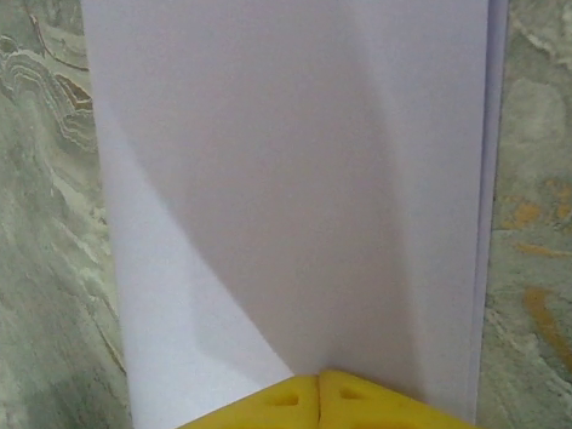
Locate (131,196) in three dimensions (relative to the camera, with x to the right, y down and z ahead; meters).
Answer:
(-0.042, -0.005, 0.132)

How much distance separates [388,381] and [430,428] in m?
0.02

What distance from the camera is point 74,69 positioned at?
0.14 metres

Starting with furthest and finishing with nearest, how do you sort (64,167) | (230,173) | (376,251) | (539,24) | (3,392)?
1. (3,392)
2. (64,167)
3. (230,173)
4. (376,251)
5. (539,24)

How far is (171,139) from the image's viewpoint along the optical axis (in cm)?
11.6

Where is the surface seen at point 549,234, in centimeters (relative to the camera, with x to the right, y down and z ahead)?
(3.7, 0.3, 6.3)

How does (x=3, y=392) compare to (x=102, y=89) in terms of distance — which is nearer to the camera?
(x=102, y=89)

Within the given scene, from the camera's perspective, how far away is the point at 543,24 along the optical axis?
0.06m

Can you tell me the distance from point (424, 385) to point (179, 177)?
0.237ft

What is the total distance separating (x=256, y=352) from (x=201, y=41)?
0.228ft

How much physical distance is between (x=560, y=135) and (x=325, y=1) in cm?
4.5

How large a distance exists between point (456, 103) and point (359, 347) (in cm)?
4.6

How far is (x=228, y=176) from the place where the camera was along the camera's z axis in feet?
0.34

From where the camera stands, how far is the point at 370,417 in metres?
0.07

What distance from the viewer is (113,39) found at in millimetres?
128

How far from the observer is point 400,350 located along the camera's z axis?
8.1 cm

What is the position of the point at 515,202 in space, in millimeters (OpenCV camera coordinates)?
(33, -2, 66)

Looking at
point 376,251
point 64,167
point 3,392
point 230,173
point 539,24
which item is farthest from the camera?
point 3,392

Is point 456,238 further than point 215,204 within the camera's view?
No

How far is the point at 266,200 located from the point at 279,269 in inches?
0.57

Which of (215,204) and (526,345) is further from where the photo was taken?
(215,204)

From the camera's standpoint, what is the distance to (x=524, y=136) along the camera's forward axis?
64 millimetres

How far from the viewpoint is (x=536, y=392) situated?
0.220 ft
